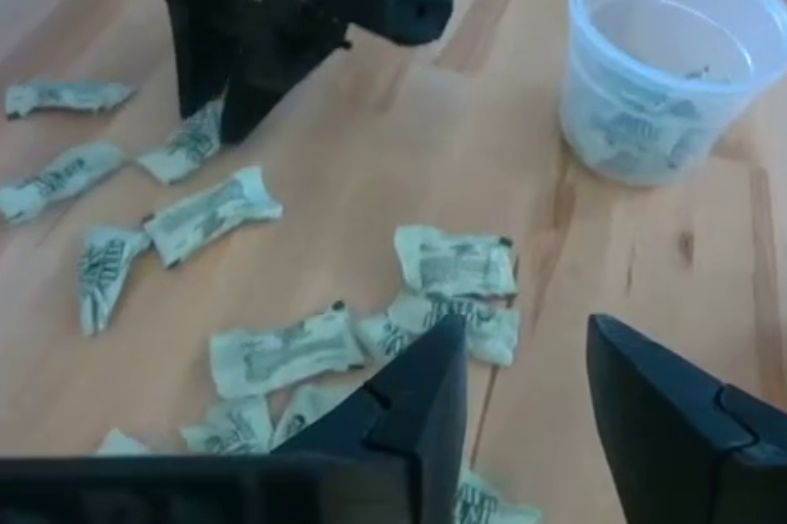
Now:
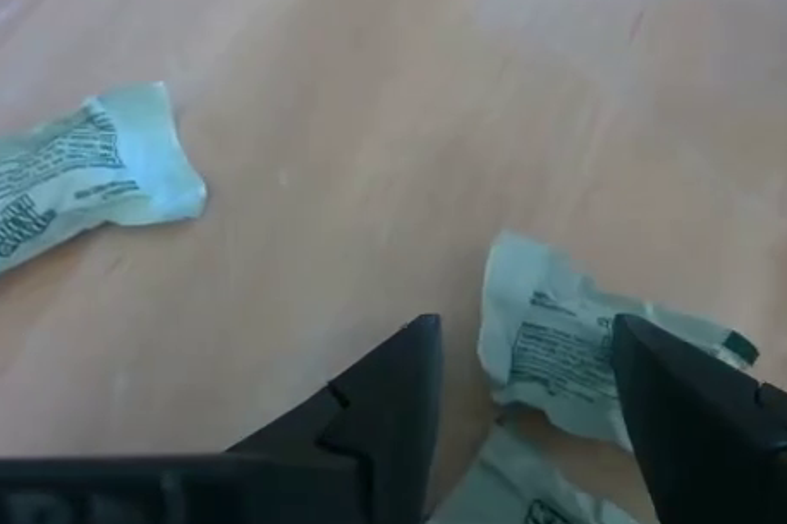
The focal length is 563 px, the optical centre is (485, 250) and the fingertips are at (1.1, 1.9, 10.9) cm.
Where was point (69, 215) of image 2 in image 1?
[231, 217]
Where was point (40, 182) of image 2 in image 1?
[219, 205]
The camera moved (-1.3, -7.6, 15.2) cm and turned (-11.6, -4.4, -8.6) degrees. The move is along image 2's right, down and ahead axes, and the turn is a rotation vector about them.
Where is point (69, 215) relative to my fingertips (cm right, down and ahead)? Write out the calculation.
In image 1: (231, 217)
Lens distortion: small
Corrected for the turn = (231, 217) rotated by (11.6, 4.4, 8.6) degrees = (289, 68)
Disparity in x = 289 - 69 = 220 px
Pixels from centre = 289 - 485 = -196 px
Depth = (focal length * move right - pixels from centre * move ahead) / disparity = (563 * (-1.3) - (-196) * 15.2) / 220 = (-731.9 - (-2979.2)) / 220 = 2247.3 / 220 = 10.2 cm
Right of the camera: about -7.7 cm
Down from the camera: about -0.6 cm
From the fingertips = (right, down, depth) - fingertips = (-7.7, -0.6, 10.2) - (1.1, 1.9, 10.9) = (-8.8, -2.5, -0.7) cm
Between the fingers? no
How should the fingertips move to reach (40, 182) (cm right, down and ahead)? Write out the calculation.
In image 1: (219, 205)
Lens distortion: small
Corrected for the turn = (219, 205) rotated by (11.6, 4.4, 8.6) degrees = (278, 53)
Disparity in x = 278 - 40 = 238 px
Pixels from centre = 278 - 485 = -207 px
Depth = (focal length * move right - pixels from centre * move ahead) / disparity = (563 * (-1.3) - (-207) * 15.2) / 238 = (-731.9 - (-3146.4)) / 238 = 2414.5 / 238 = 10.1 cm
Right of the camera = (x - centre x) * depth / focal length = (40 - 485) * 10.1 / 563 = -8.0 cm
Down from the camera = (y - centre y) * depth / focal length = (182 - 250) * 10.1 / 563 = -1.2 cm
From the fingertips = (right, down, depth) - fingertips = (-8.0, -1.2, 10.1) - (1.1, 1.9, 10.9) = (-9.1, -3.1, -0.8) cm
Between the fingers? no
